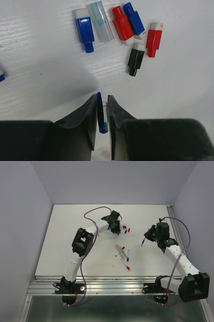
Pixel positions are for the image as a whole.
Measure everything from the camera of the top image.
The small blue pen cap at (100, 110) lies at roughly 5 in from the camera.
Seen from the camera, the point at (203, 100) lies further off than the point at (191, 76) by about 2 in.
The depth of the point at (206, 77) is 10 in.
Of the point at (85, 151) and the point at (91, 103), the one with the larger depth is the point at (91, 103).
